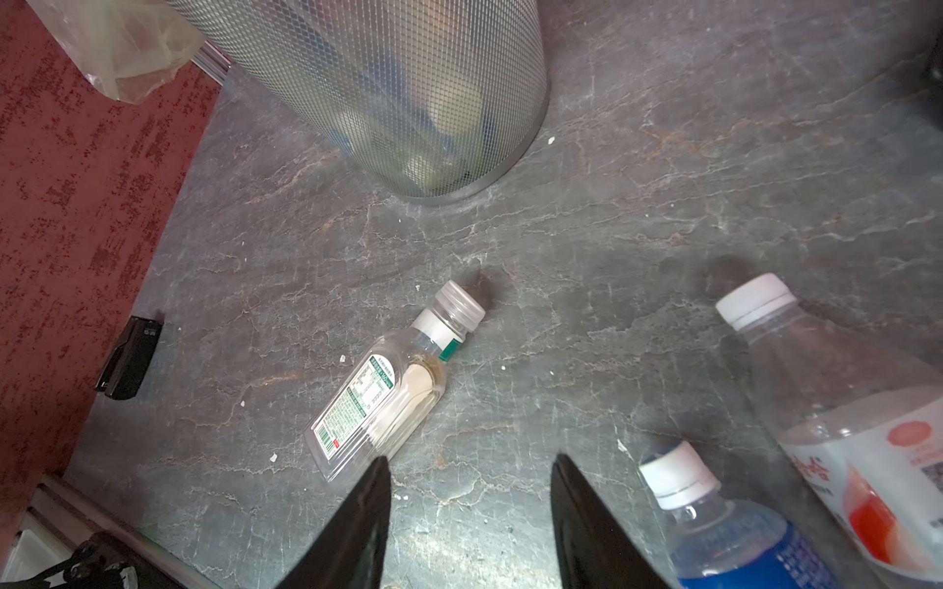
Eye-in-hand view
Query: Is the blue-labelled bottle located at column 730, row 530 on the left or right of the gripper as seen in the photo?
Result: The answer is right.
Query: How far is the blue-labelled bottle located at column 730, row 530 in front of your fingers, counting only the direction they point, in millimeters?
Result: Looks like 27 millimeters.
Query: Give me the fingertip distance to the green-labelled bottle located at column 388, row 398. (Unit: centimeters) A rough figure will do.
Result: Around 15 centimeters, I'd say.
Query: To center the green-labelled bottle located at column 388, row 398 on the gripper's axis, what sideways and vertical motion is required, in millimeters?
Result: It's 52 millimeters to the left and 84 millimeters down.
